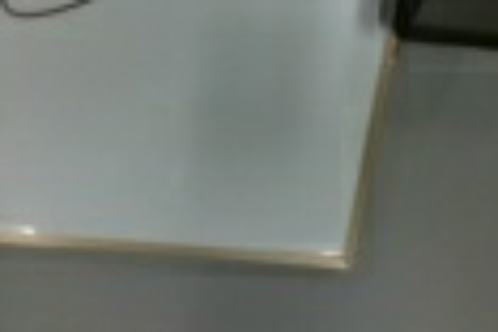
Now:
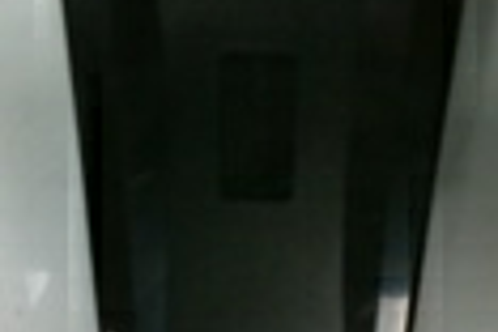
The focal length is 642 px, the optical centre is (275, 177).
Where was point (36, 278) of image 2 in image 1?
out of view
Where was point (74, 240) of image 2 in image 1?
out of view
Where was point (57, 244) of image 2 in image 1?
out of view
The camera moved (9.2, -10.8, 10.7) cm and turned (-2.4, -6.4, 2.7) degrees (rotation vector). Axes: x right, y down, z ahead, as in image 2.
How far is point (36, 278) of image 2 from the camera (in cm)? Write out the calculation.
In image 1: out of view, so can't triangulate
Depth by eye ≈ 13.3 cm
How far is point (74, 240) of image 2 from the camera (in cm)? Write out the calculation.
In image 1: out of view, so can't triangulate
Depth by eye ≈ 12.9 cm
